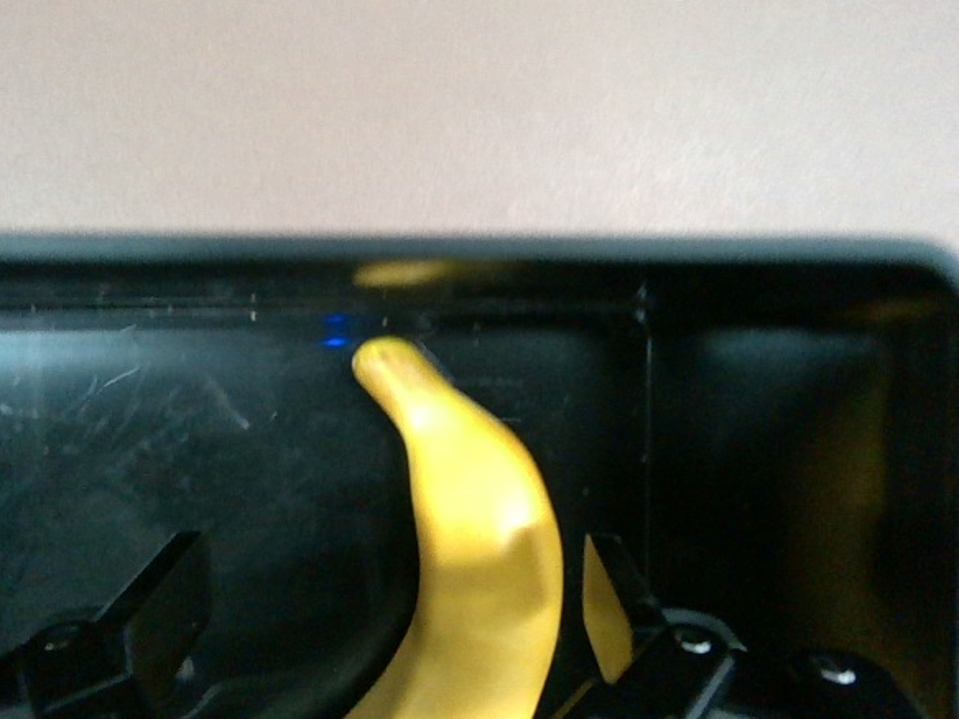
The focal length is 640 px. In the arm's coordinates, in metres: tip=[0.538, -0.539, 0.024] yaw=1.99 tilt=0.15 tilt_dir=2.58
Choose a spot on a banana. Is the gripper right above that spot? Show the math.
Banana: pixel (474, 654)
Going straight down, the gripper lands at: (392, 539)
Error right in the image ≈ 0.019 m
Error up in the image ≈ -0.022 m
Image right, in the arm's axes = (cos(yaw), sin(yaw)) = (cos(1.99), sin(1.99)) = (-0.407, 0.913)
Image up, in the arm's axes = (-sin(yaw), cos(yaw)) = (-0.913, -0.407)
Move = error right × image right + error up × image up = 0.019 × (-0.407, 0.913) + (-0.022) × (-0.913, -0.407) = (0.012, 0.026) m
Target = tip + move = (0.538, -0.539) + (0.012, 0.026) = (0.550, -0.513) m
Length of the move = √(0.012² + 0.026²) = 0.029 m
Lined up (within 0.02 m)? 0.029 ≥ 0.02, so no
